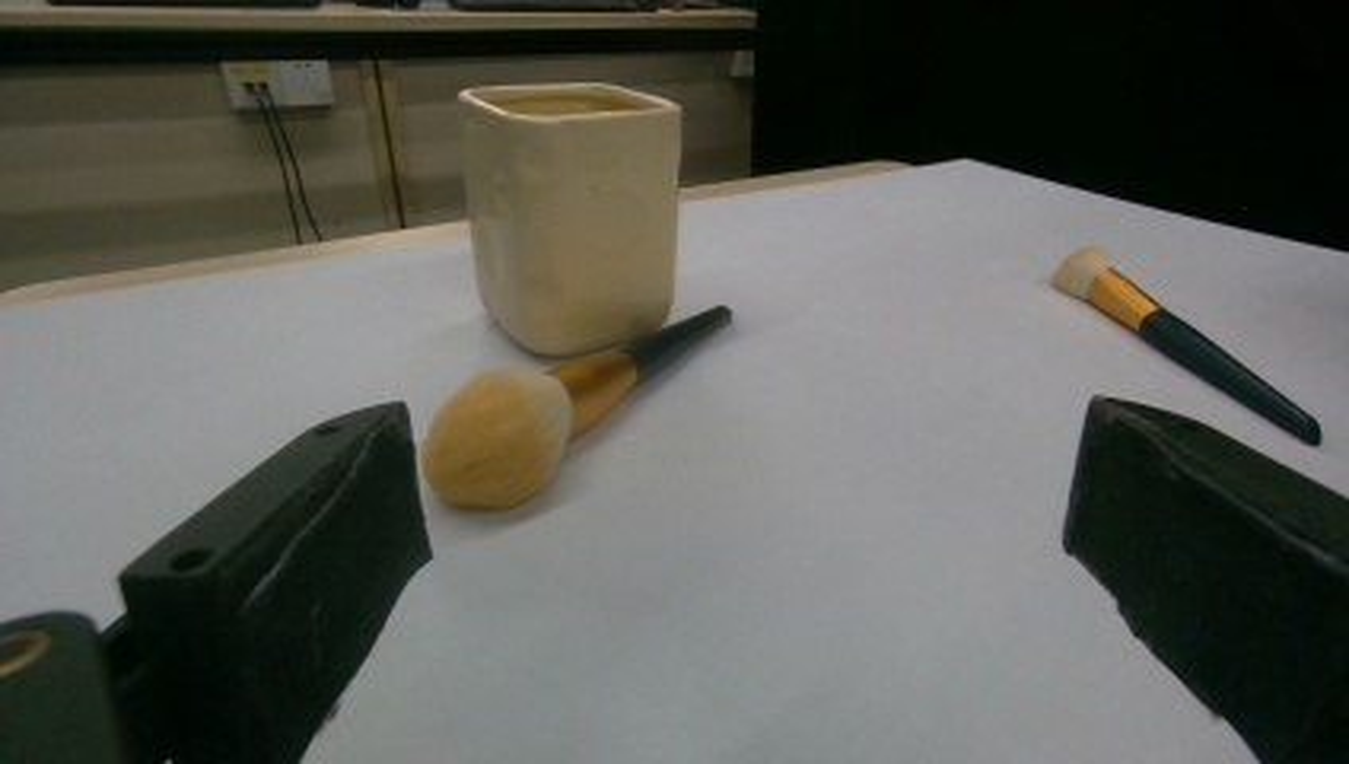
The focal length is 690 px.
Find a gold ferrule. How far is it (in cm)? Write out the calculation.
Location: (596, 377)
Edges: (589, 356), (605, 411)
Size in the image = √((605 − 589)² + (411 − 356)²) = 57 px
Physical size ≈ 2.3 cm
Depth = focal length × physical size / size in the image = 690 × 2.3 / 57 = 27.8 cm
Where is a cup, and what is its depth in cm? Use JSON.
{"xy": [567, 144], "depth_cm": 27.1}
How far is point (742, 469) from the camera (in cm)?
26.0
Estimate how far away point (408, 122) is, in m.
1.43
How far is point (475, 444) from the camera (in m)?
0.22
